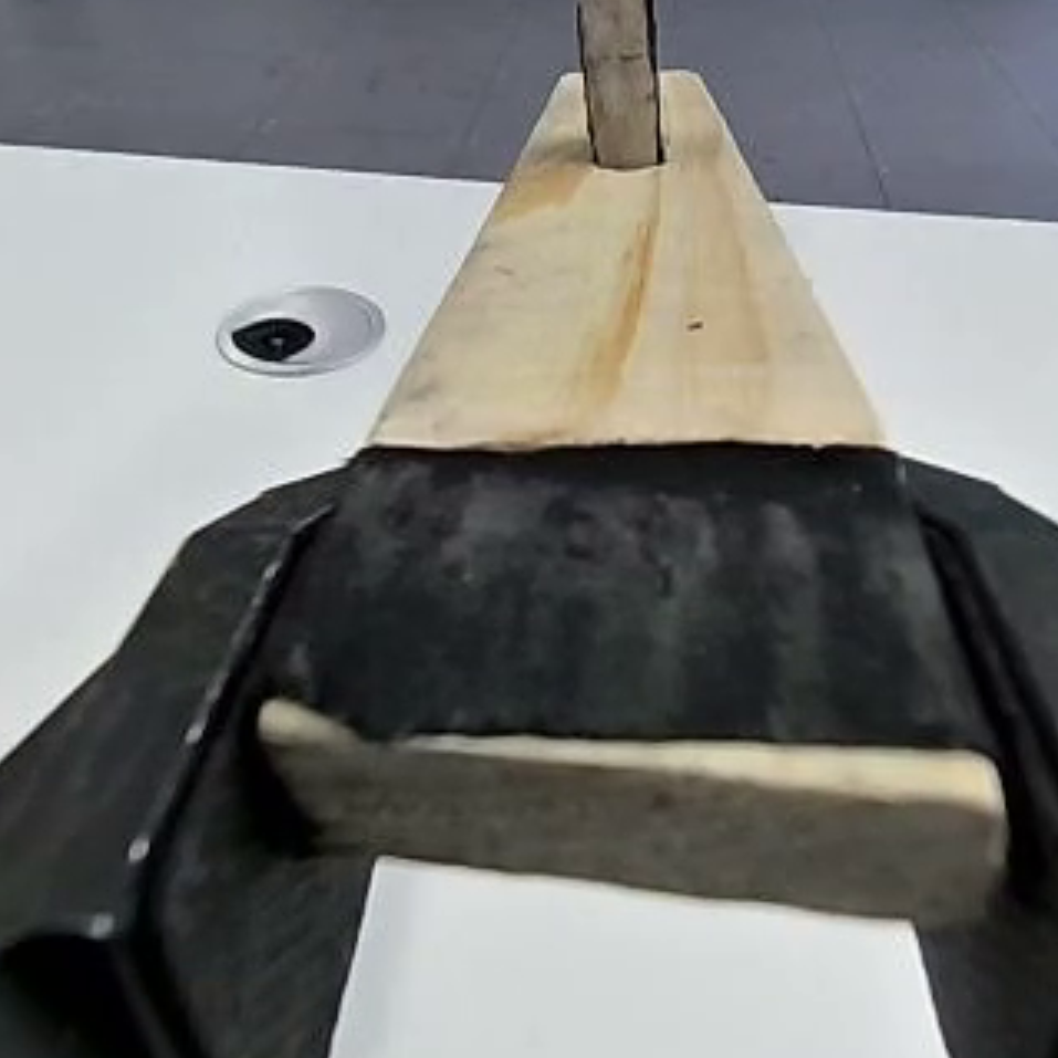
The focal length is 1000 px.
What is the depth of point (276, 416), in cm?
32.7
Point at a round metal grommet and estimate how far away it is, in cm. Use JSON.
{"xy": [316, 326], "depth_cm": 36.7}
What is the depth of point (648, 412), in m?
0.075
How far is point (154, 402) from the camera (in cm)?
33.0
